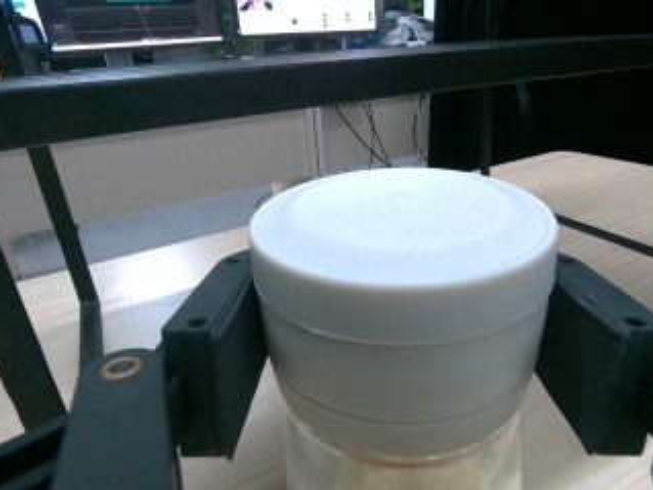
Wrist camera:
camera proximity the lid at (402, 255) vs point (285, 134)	lid at (402, 255)
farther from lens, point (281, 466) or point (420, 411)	point (281, 466)
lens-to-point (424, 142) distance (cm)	165
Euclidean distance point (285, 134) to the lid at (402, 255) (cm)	140
